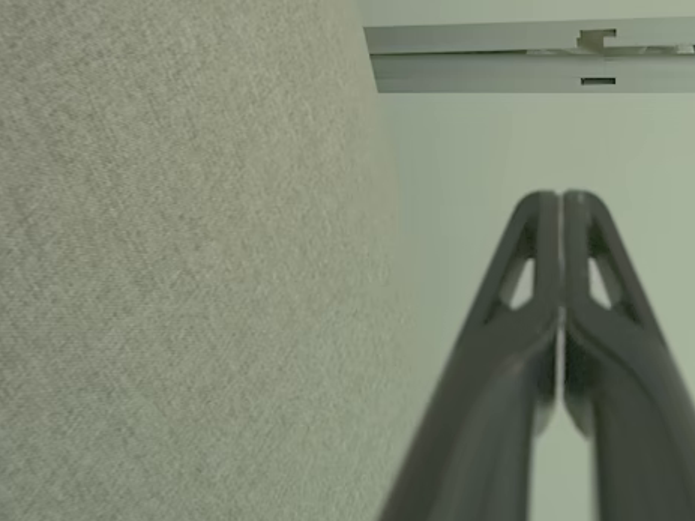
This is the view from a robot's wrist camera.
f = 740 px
Give me the range from the camera to the spot at pixel (11, 192).
(A) 338 mm
(B) 192 mm
B

Is the spot at pixel (605, 104) located more distant from the camera compared to the spot at pixel (281, 29)?
(A) No
(B) Yes
B

Which one is farther, camera-wise: the spot at pixel (607, 152) or the spot at pixel (201, 60)?
(A) the spot at pixel (201, 60)
(B) the spot at pixel (607, 152)
B

Give the depth of the spot at pixel (434, 129) relative to the camera.
(A) 257 mm
(B) 770 mm
(C) 371 mm
(D) 535 mm
B

What is the true 3D distance from the spot at pixel (434, 129) to the spot at pixel (281, 29)?
(A) 1024 mm
(B) 2171 mm
(C) 228 mm
(D) 483 mm
D

please estimate depth for the spot at pixel (394, 65)
(A) 336 mm
(B) 735 mm
B

